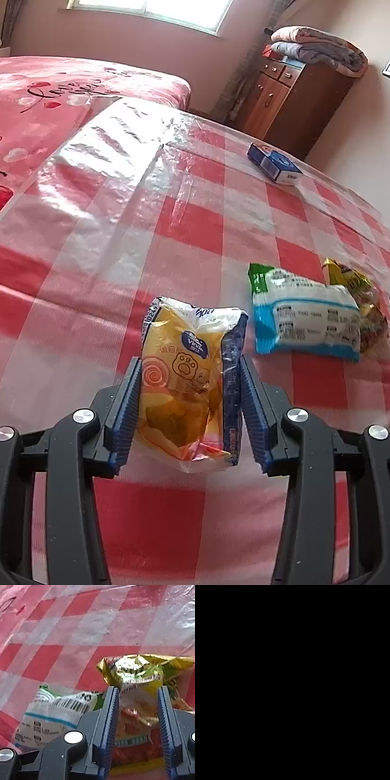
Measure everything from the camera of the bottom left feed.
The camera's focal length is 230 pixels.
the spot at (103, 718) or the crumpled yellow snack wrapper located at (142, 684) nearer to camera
the spot at (103, 718)

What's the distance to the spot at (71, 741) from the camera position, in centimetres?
8.1 cm

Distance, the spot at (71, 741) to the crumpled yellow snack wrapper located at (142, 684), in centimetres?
7.9 cm

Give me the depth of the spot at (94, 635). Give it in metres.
0.267 m

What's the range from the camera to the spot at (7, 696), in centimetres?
30.3 cm

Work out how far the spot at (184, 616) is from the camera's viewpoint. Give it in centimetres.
20.1 cm

